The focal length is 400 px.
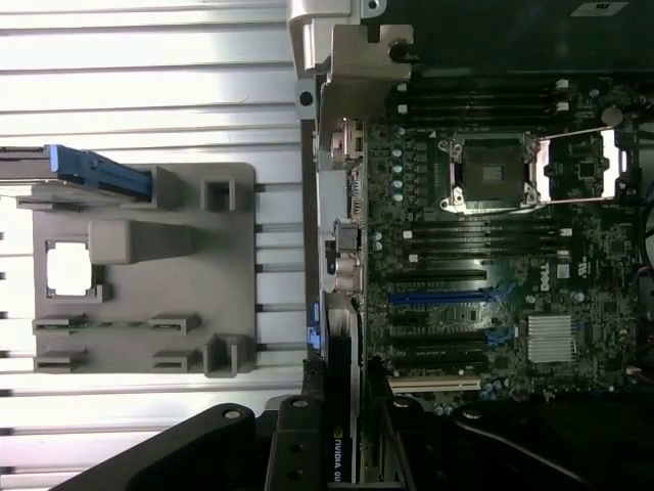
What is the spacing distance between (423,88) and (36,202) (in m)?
0.361

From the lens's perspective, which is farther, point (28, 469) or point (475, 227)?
point (28, 469)

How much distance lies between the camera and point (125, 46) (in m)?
0.396

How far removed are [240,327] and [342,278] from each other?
0.273 meters

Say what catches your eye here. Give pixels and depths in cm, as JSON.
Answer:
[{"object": "gpu", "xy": [342, 399], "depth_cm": 13.4}]

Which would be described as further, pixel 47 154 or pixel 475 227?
pixel 475 227

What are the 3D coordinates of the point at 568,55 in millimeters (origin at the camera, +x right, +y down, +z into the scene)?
(208, -167, 341)

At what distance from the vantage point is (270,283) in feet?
1.337

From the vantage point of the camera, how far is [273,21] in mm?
393

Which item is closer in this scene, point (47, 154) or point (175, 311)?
point (47, 154)

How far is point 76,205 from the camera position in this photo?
0.381 m

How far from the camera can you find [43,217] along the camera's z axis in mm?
395

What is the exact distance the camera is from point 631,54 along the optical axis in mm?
343

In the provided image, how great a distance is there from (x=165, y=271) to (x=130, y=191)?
0.320 feet

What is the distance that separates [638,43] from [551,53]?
63mm

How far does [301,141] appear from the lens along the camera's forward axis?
382mm

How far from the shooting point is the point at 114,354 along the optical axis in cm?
39.9

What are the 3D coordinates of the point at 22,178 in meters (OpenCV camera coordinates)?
(-0.187, -0.044, 0.245)
